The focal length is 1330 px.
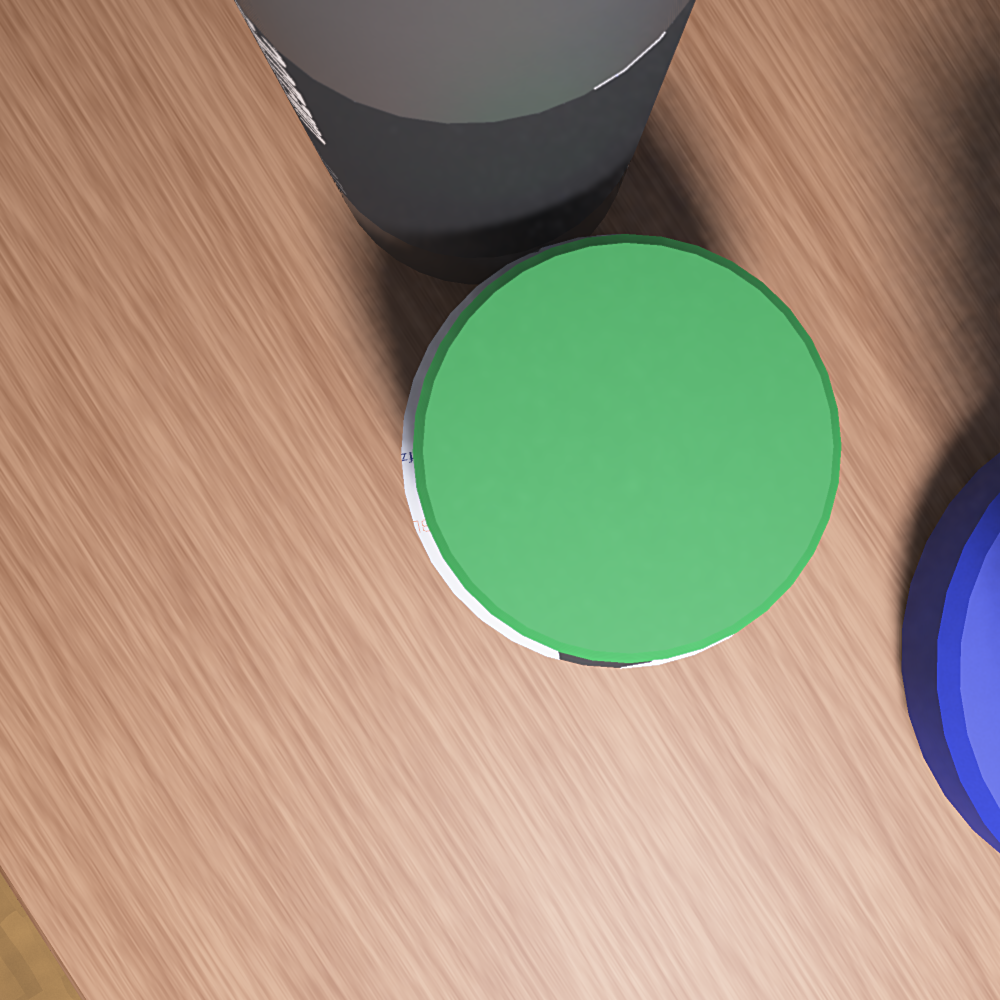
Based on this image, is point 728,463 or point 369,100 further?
point 728,463

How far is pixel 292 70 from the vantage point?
192 mm

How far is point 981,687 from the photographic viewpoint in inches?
11.93

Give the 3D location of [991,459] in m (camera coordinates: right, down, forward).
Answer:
(0.123, -0.010, 0.333)

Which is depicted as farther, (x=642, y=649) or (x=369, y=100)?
(x=642, y=649)

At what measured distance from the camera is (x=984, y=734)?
0.303m

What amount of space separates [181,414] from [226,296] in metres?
0.032

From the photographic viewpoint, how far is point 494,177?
8.67 inches

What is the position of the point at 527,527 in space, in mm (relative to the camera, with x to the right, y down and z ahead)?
(5, 5, 242)

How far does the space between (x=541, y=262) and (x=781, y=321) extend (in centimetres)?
4.5

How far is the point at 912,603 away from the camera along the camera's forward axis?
0.330 meters

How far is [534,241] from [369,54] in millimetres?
129

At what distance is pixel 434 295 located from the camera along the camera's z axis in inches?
13.27

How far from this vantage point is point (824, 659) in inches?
13.31

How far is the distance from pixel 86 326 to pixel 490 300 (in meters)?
0.141

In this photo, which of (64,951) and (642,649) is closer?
(642,649)

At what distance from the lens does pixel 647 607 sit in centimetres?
24.2
